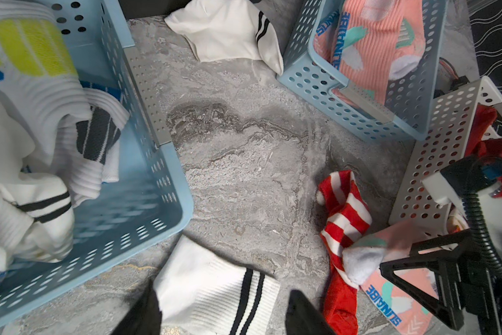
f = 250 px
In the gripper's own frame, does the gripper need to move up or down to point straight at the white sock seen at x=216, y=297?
down
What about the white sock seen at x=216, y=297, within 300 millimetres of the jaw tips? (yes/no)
yes
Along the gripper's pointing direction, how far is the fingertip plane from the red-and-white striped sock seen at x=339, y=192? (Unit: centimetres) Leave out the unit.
22.7
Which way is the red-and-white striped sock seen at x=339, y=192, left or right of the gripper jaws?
right
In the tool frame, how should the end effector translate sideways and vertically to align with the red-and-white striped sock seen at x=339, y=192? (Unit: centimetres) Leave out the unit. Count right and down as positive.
[15.8, 9.7]
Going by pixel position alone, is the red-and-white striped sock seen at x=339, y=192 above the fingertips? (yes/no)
yes
